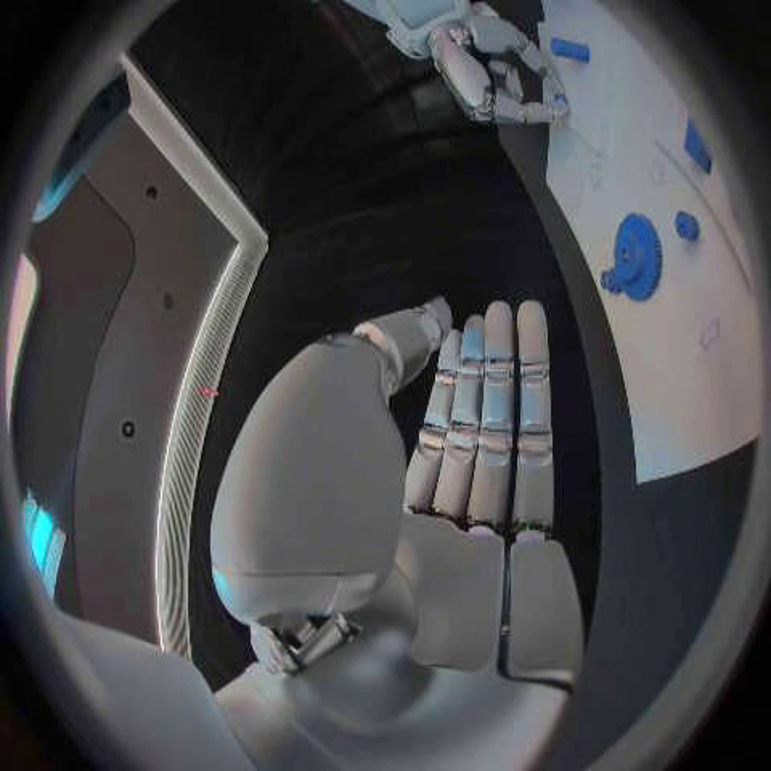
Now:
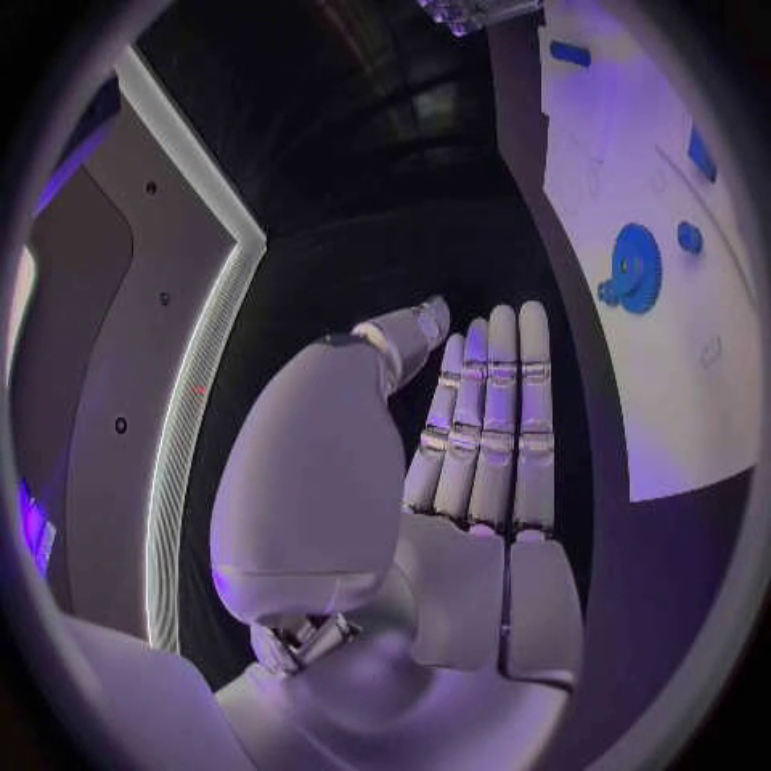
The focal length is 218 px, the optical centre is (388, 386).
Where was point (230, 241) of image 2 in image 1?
[231, 242]
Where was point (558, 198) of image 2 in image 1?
[559, 189]
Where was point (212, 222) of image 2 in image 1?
[213, 224]
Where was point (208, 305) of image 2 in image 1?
[211, 307]
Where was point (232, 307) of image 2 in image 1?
[235, 308]
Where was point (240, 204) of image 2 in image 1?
[240, 205]
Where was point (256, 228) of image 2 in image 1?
[257, 228]
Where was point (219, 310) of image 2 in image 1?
[222, 312]
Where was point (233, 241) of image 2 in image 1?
[235, 242]
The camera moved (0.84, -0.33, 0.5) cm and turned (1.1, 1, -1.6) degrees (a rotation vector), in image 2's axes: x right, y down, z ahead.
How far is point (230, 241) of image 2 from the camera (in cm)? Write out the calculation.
Same point in image 1: (231, 242)
Lens distortion: too large to triangulate
Estimated depth ~ 123.0 cm
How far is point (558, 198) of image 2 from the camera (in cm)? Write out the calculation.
Same point in image 1: (559, 189)
Lens distortion: too large to triangulate
Estimated depth ~ 22.1 cm
